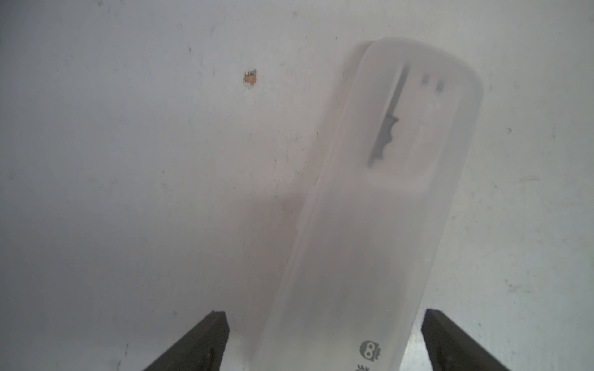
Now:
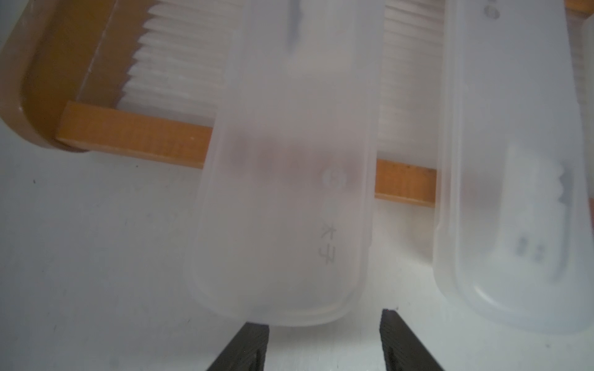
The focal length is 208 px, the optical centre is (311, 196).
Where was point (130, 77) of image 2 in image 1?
out of view
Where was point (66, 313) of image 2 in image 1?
out of view
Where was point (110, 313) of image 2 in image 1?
out of view
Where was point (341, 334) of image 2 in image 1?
out of view
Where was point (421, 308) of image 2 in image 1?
out of view
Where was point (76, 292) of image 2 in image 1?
out of view
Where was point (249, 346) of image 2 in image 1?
on the gripper
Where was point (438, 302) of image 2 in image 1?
out of view
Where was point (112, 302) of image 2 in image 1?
out of view
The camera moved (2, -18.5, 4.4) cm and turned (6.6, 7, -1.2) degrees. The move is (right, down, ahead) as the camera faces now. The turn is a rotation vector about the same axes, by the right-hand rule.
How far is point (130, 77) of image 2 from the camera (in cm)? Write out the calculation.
In image 1: out of view, so can't triangulate
Estimated depth ≈ 12.0 cm
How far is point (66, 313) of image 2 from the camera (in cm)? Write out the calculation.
In image 1: out of view, so can't triangulate
Estimated depth ≈ 10.5 cm
